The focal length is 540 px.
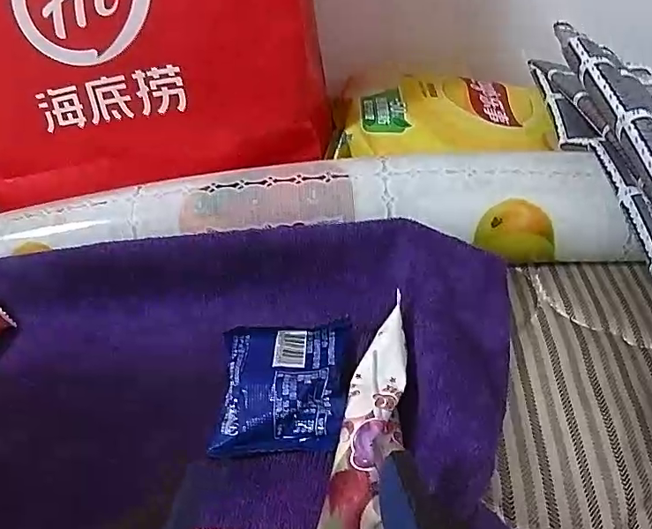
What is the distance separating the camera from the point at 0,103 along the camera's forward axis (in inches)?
10.87

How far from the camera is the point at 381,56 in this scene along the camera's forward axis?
36.5 centimetres

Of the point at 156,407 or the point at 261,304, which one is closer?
the point at 156,407

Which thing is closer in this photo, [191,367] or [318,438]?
[318,438]

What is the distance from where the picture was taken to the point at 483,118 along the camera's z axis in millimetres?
313

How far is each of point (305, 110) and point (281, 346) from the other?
0.132 m

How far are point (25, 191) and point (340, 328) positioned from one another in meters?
0.234

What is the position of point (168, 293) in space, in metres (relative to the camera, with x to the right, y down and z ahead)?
(-0.075, 0.013, 0.252)

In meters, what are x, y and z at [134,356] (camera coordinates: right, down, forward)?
(-0.085, 0.040, 0.229)

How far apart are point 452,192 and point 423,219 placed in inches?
0.78

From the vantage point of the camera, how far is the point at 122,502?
6.77 inches

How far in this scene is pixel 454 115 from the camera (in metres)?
0.311

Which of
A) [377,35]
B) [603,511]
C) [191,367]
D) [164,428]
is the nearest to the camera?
[603,511]

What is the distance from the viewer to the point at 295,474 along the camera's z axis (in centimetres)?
17.5

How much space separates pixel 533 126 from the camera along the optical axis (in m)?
0.317

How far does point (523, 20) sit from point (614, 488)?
309 mm

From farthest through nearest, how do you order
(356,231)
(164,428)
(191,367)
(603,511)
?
(356,231) > (191,367) > (164,428) > (603,511)

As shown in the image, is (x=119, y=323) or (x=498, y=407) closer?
(x=498, y=407)

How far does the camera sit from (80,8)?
0.790 feet

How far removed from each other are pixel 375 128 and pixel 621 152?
13.6cm

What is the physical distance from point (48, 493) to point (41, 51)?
0.229 meters

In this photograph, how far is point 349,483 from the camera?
0.139 metres

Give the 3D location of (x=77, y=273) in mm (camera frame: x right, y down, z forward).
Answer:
(-125, 3, 255)
